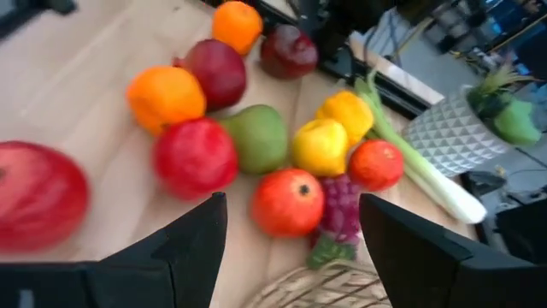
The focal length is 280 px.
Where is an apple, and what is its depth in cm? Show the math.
Position in the image: (38, 197)
Edges: (44, 146), (44, 248)
Span in the image = 248 - 146 = 102 px
Physical span ≈ 7.0 cm
Depth = focal length × physical span / span in the image = 280 × 7.0 / 102 = 19.2 cm
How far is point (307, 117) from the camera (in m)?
0.438
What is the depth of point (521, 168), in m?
2.890
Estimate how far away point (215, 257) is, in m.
0.089
